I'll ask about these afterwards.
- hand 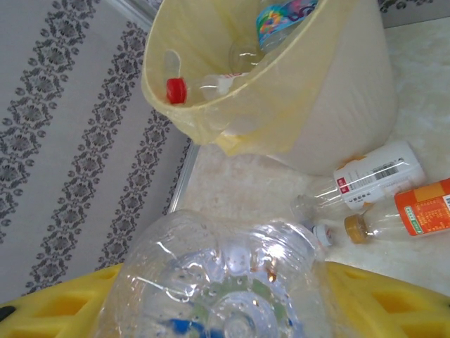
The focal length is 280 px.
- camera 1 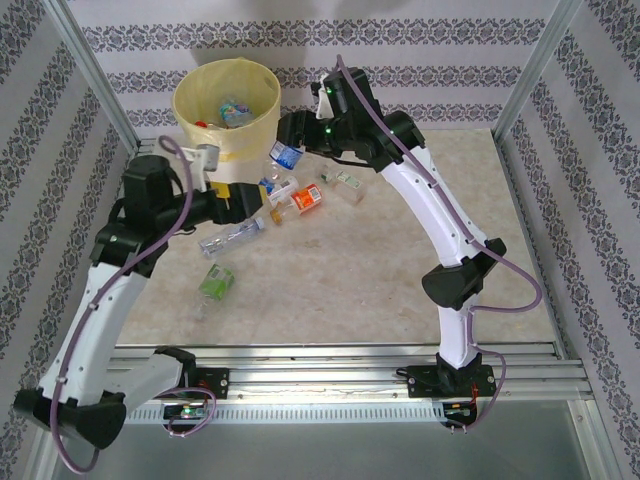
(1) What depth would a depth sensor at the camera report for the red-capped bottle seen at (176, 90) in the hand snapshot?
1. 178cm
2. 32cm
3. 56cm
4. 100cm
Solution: 2
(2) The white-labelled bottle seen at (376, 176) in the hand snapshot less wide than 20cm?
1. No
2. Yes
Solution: 2
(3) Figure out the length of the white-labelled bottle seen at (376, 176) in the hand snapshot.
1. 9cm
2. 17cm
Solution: 2
